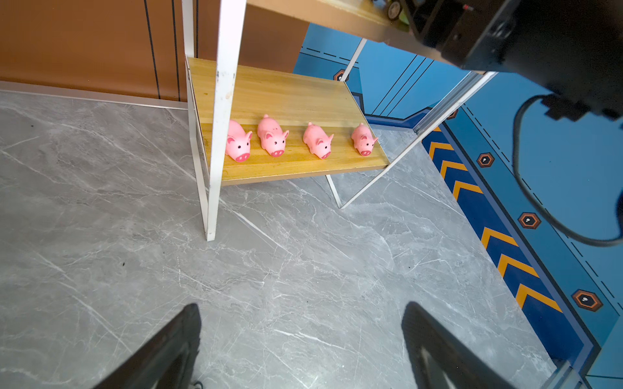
1. How far from the camera would you say the surface at x=554, y=184 is? (Unit: millimetres)
568mm.
2. How much distance lies between the surface at x=82, y=289 and the surface at x=83, y=281, point to point? (Unit: millimetres)
9mm.
3. the surface at x=242, y=282 further than 200mm from cam
Yes or no?
Yes.
4. Find the depth of the surface at x=83, y=281. (Unit: millimetres)
278mm.
